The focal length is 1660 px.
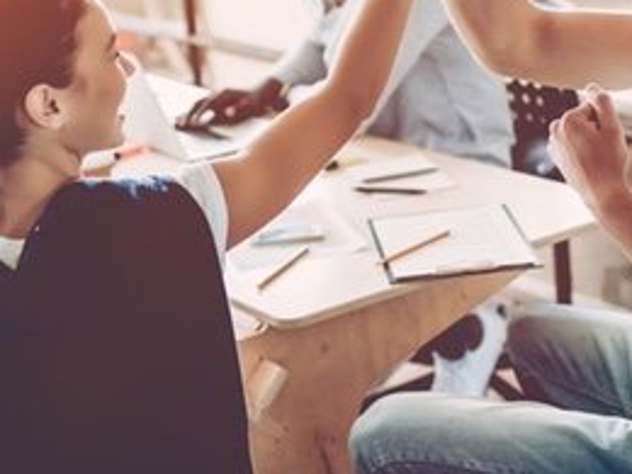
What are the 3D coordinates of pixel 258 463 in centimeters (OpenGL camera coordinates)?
(-9, -35, -261)

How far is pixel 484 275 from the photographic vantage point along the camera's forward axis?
2482 millimetres

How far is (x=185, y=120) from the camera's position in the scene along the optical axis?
325 cm

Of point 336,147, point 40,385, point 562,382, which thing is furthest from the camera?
point 562,382

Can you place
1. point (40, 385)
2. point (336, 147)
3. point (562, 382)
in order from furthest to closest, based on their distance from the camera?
point (562, 382)
point (336, 147)
point (40, 385)

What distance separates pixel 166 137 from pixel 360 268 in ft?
1.95

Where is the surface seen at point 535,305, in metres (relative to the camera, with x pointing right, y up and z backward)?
(0.33, -0.10, -2.61)

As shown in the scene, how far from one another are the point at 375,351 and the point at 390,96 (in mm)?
776

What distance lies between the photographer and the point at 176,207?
1.68m

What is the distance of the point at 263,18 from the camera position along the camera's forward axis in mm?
4614

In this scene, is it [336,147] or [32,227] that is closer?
[32,227]

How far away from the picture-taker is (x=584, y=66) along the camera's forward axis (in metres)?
2.38

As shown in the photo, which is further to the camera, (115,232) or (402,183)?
(402,183)

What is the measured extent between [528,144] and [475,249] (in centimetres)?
96

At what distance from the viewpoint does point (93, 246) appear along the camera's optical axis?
5.39 ft

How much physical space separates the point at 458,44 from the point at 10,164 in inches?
60.7

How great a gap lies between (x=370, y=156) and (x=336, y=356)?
1.91ft

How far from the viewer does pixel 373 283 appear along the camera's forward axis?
242 cm

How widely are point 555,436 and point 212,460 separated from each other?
0.58m

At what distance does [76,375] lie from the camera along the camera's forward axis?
1.64 metres

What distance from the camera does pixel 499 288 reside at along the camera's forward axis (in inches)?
100

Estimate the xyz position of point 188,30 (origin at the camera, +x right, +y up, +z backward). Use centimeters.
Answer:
(-37, 60, -483)

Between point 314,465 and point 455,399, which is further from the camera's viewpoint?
point 314,465
